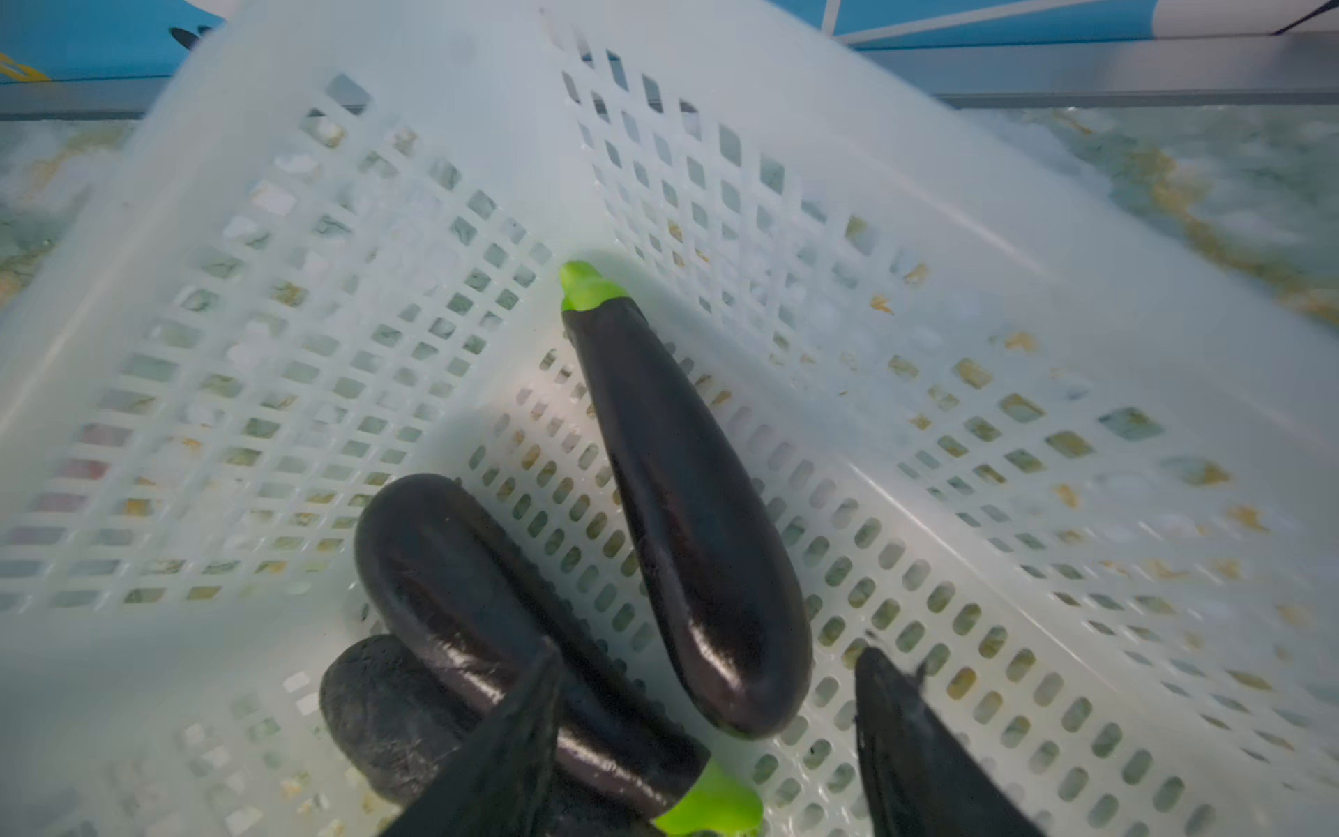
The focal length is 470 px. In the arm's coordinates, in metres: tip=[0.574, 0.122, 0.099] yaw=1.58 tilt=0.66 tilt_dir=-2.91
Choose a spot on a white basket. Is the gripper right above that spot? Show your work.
White basket: pixel (217, 303)
Where the gripper would land: (718, 632)
Offset right in the picture ≈ -0.130 m
Offset up in the picture ≈ 0.079 m
Picture right, in the arm's axes = (cos(yaw), sin(yaw)) = (cos(1.58), sin(1.58)) = (-0.009, 1.000)
Picture up, in the arm's axes = (-sin(yaw), cos(yaw)) = (-1.000, -0.009)
Move = offset right * picture right + offset up * picture up = -0.130 * (-0.009, 1.000) + 0.079 * (-1.000, -0.009) = (-0.078, -0.131) m
Target = tip + move = (0.574, 0.122) + (-0.078, -0.131) = (0.496, -0.009) m
Distance to move = sqrt((-0.078)^2 + (-0.131)^2) = 0.152 m
Lined up (within 0.02 m)? 0.152 >= 0.02, so no
